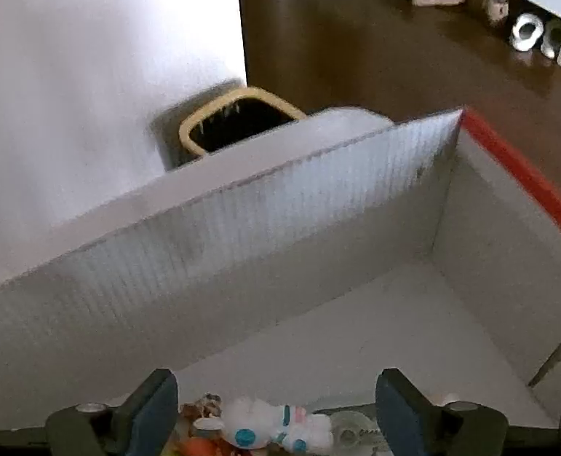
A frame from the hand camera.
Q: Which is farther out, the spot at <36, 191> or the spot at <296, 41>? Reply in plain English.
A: That's the spot at <296, 41>.
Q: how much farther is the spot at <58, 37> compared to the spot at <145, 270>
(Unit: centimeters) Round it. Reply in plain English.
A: By about 65 centimeters.
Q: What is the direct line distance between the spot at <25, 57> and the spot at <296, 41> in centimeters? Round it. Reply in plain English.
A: approx 113 centimeters
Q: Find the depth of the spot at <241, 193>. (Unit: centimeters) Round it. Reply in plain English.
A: Roughly 20 centimeters from the viewpoint.
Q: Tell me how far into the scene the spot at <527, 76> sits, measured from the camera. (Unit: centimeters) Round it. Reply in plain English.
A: Somewhere near 164 centimeters.
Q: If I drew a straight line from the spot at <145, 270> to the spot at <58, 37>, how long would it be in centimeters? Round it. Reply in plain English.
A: Roughly 80 centimeters in a straight line.
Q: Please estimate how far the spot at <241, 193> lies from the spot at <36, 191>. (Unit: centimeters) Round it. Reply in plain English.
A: The distance is about 95 centimeters.
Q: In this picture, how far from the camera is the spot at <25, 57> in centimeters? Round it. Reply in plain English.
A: Its depth is about 83 centimeters.
